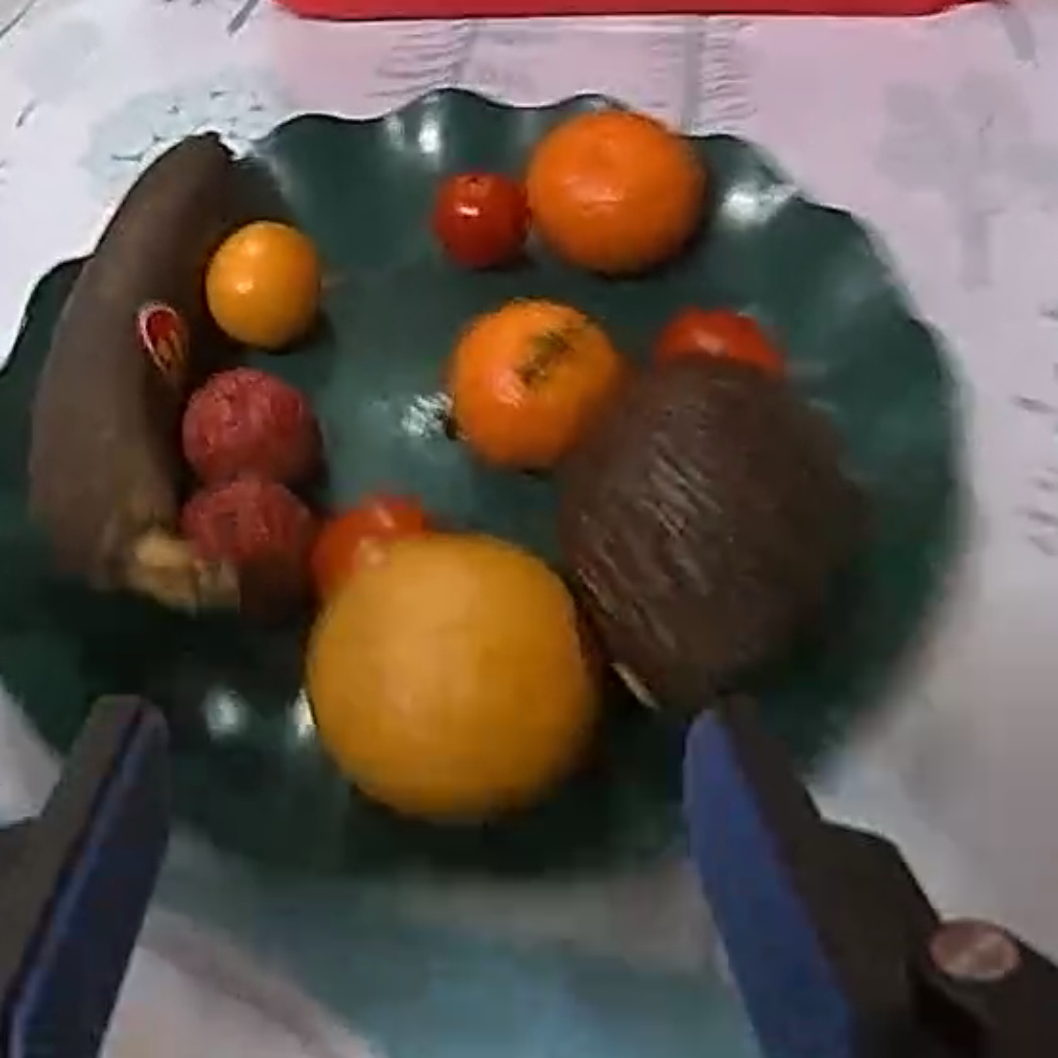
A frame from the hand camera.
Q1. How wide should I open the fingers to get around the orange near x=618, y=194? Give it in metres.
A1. Somewhere near 0.047m.

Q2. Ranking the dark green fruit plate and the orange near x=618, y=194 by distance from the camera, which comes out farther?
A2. The orange, I'd say.

